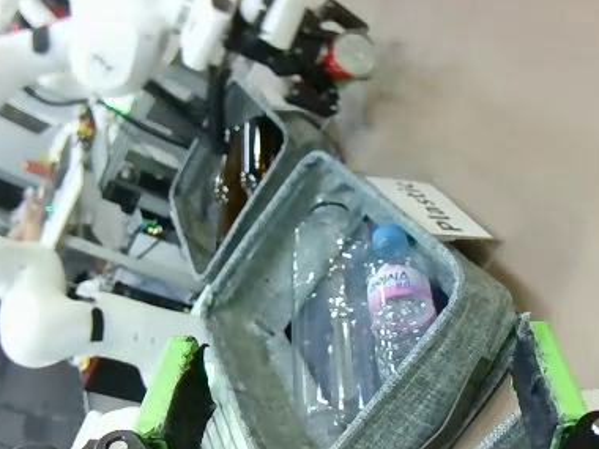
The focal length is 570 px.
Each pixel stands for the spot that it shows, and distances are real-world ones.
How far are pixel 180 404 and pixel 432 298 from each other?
0.397 m

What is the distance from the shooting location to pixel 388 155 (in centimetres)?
61.8

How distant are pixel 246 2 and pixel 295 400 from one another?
0.387 metres

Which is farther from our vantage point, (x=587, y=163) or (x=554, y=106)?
(x=554, y=106)

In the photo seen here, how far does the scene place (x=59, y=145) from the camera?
2.676 meters

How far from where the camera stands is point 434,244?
0.401 metres

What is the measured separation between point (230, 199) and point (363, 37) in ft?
1.044

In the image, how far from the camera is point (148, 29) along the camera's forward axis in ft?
1.758

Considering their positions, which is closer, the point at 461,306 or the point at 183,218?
the point at 461,306

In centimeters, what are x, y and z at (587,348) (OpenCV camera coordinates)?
(20.1, 8.9, 36.1)

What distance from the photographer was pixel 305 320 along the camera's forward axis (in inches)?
24.27

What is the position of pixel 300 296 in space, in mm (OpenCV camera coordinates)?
(0, 80, 627)

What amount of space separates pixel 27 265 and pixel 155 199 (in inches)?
62.06

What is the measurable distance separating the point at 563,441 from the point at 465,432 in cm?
34.8

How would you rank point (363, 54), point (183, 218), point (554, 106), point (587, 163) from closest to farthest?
point (587, 163) → point (554, 106) → point (363, 54) → point (183, 218)

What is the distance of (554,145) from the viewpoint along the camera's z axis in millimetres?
441

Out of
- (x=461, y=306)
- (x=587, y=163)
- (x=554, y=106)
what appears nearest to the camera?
(x=461, y=306)

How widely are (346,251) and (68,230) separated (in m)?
1.941

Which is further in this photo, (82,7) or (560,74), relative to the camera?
(82,7)

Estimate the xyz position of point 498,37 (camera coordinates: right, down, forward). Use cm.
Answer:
(20.1, -19.1, 53.4)

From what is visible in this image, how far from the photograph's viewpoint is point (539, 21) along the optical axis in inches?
19.46

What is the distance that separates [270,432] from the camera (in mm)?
471

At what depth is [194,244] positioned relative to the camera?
787 mm
